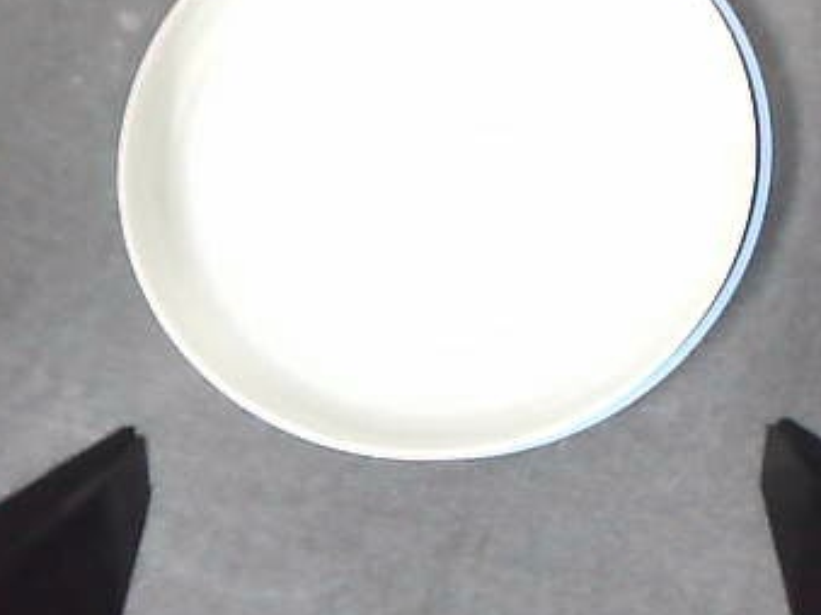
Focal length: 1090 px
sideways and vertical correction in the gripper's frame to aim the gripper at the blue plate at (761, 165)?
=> Right by 94 millimetres, down by 41 millimetres.
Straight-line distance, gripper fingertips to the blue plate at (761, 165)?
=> 237 millimetres.
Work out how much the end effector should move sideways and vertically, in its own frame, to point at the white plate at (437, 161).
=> Left by 7 millimetres, down by 52 millimetres.
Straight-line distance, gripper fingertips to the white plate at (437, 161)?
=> 255 millimetres.
